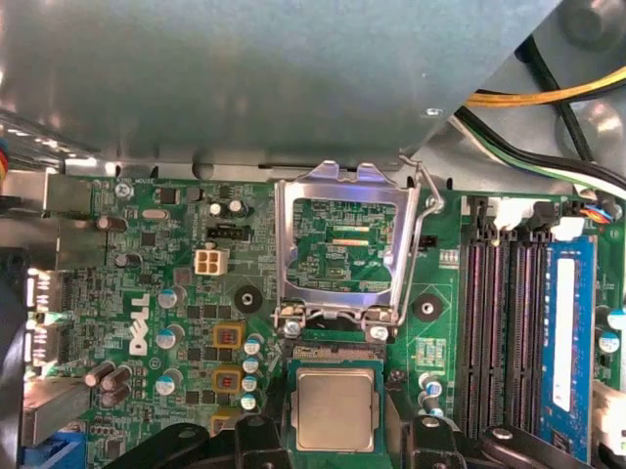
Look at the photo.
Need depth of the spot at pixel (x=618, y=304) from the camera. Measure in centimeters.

Maybe 16 centimeters.

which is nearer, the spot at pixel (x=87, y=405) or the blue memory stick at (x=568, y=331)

Should be the blue memory stick at (x=568, y=331).

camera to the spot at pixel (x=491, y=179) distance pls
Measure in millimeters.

Roughly 170 millimeters.

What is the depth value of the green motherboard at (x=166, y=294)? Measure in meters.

Depth: 0.16 meters.

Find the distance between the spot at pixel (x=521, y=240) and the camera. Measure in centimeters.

About 15 centimeters from the camera.

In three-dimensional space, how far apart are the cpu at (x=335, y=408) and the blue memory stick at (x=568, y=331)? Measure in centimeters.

approx 9 centimeters

